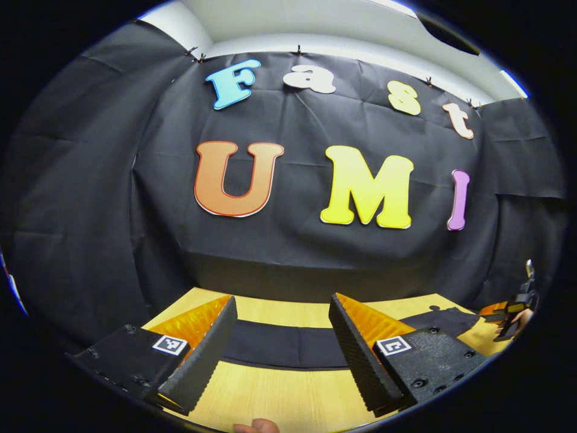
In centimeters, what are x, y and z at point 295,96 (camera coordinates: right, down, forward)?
(2.9, -55.8, 64.6)

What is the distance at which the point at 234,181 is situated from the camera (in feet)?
2.071

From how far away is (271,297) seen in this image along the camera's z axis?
0.630 meters

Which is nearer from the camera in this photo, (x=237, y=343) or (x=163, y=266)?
(x=237, y=343)

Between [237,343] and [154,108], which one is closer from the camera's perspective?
[237,343]

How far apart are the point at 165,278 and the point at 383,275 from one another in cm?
86.1

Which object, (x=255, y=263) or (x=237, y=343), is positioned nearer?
(x=237, y=343)

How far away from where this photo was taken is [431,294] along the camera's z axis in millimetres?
643

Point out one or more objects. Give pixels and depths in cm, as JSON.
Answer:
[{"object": "dark legs", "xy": [283, 346], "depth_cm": 35.6}]

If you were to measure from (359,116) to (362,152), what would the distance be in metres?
0.192

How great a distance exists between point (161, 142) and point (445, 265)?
4.458 ft

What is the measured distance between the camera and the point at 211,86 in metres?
0.667

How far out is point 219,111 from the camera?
667 millimetres

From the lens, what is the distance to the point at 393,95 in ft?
2.068

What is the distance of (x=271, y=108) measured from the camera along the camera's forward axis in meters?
0.652

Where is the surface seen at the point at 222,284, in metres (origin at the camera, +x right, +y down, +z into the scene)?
(-0.241, 0.280, 0.635)

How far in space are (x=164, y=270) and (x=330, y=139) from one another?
863 millimetres

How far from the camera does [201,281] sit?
64.5 centimetres
